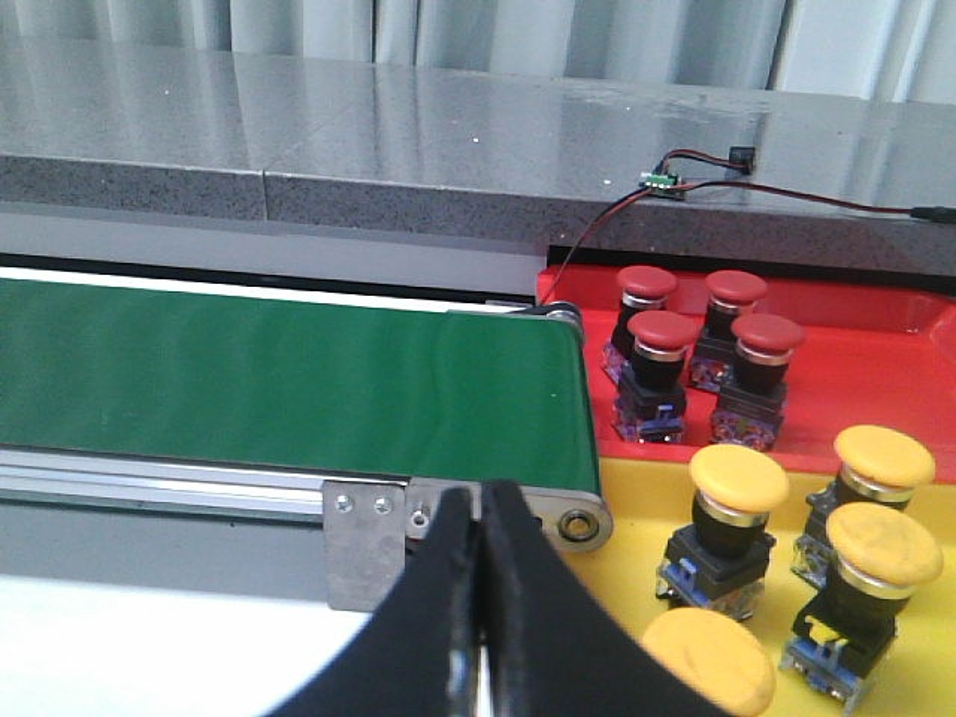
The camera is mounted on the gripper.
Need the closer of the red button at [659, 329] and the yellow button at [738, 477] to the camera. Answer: The yellow button is in front.
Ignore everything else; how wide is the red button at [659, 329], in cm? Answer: Around 3.7 centimeters, I'd say.
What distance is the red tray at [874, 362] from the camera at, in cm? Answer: Its depth is about 54.1 centimeters.
